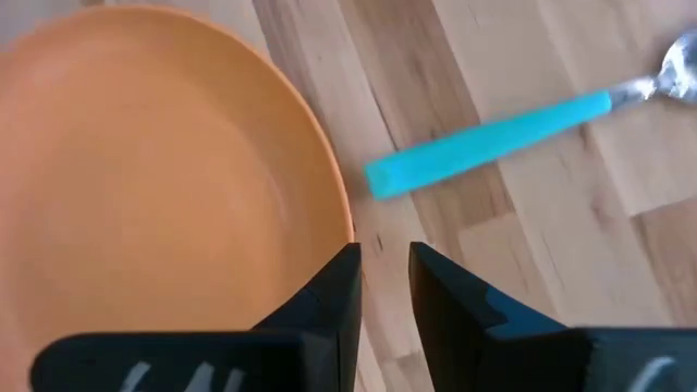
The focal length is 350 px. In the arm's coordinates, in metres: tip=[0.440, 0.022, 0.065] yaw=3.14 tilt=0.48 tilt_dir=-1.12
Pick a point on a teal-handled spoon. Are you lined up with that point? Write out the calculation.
Teal-handled spoon: at (490, 135)
Going straight down, the gripper lands at: (407, 244)
Error right in the picture ≈ 0.039 m
Error up in the picture ≈ 0.051 m
Picture right, in the arm's axes = (cos(yaw), sin(yaw)) = (cos(3.14), sin(3.14)) = (-1.000, 0.002)
Picture up, in the arm's axes = (-sin(yaw), cos(yaw)) = (-0.002, -1.000)
Move = error right * picture right + error up * picture up = 0.039 * (-1.000, 0.002) + 0.051 * (-0.002, -1.000) = (-0.039, -0.051) m
New position = tip + move = (0.440, 0.022) + (-0.039, -0.051) = (0.401, -0.029) m
Distance to move = sqrt((-0.039)^2 + (-0.051)^2) = 0.064 m
Lined up (within 0.02 m)? 0.064 >= 0.02, so no
